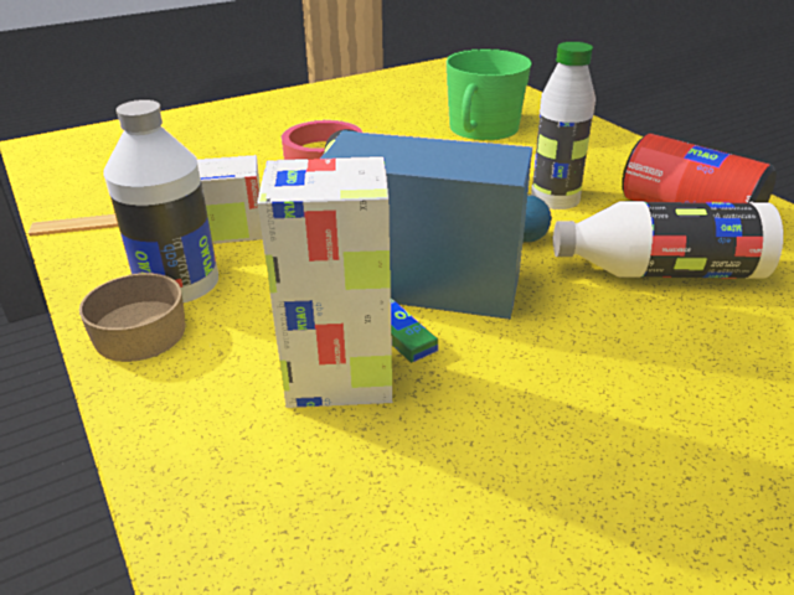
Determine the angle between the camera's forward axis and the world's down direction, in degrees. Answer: 55 deg
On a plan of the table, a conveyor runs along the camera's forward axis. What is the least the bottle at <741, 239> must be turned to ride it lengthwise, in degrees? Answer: 88 deg
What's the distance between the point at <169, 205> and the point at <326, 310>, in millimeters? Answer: 178 millimetres
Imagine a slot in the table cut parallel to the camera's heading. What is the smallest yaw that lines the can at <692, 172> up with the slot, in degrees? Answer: 49 deg
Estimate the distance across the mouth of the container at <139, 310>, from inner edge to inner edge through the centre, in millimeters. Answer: 69 millimetres
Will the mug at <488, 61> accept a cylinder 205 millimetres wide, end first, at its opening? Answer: no
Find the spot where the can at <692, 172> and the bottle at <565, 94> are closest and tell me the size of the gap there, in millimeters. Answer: 36 millimetres
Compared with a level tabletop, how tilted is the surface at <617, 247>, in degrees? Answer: 76 deg
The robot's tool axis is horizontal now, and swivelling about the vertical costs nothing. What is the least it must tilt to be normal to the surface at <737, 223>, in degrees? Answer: 56 deg
